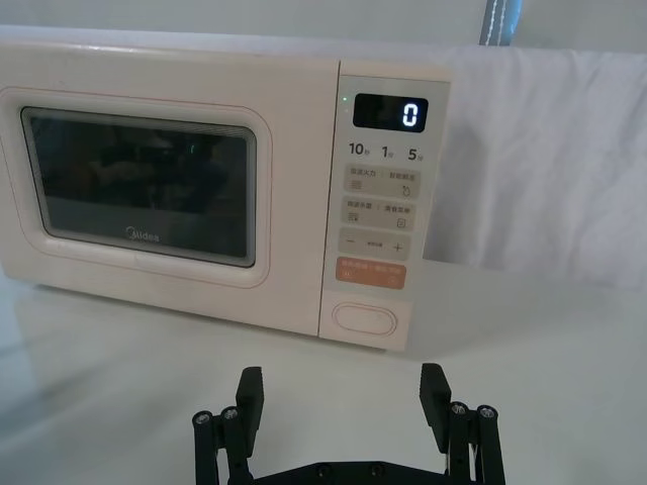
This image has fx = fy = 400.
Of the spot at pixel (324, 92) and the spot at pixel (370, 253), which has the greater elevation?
The spot at pixel (324, 92).

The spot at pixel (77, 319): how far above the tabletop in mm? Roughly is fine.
0 mm.

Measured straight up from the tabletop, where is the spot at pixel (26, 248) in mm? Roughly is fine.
53 mm.

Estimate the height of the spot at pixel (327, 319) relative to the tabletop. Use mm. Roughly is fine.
35 mm.

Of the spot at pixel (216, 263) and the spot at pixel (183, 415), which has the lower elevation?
The spot at pixel (183, 415).

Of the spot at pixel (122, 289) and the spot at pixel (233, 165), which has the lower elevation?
The spot at pixel (122, 289).

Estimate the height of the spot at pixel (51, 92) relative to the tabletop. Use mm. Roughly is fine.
209 mm.

